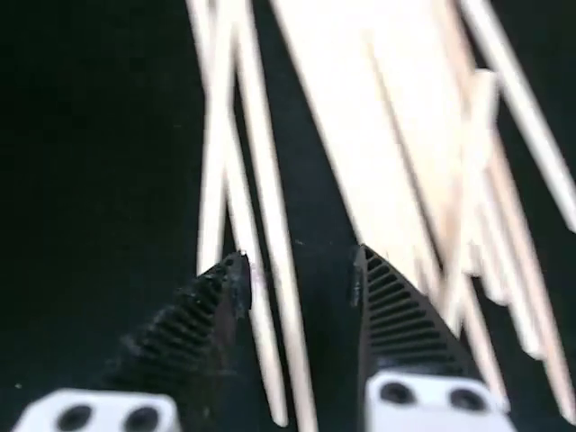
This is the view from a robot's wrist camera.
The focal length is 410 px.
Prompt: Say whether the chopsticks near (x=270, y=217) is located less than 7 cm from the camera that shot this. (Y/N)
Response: N

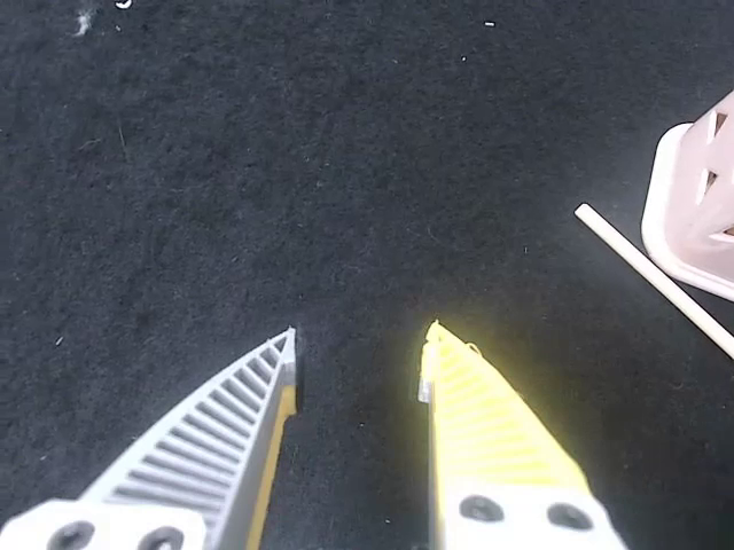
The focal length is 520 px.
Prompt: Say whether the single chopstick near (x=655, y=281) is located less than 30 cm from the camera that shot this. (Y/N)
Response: Y

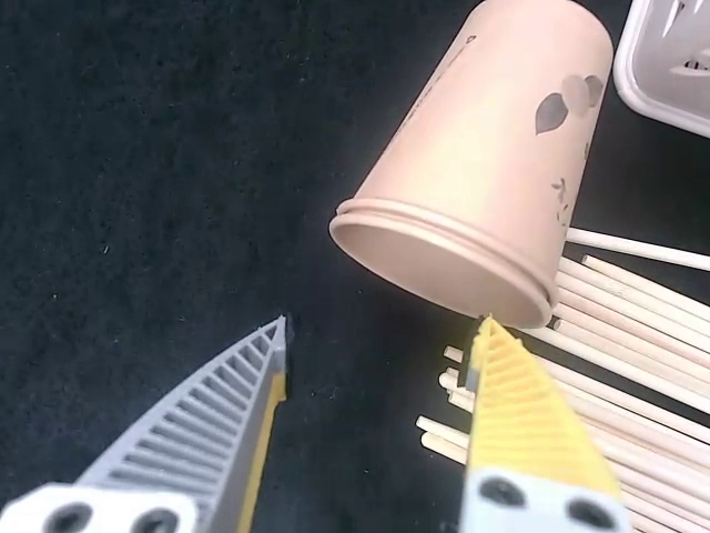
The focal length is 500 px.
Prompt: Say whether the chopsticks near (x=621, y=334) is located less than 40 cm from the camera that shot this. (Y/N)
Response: Y

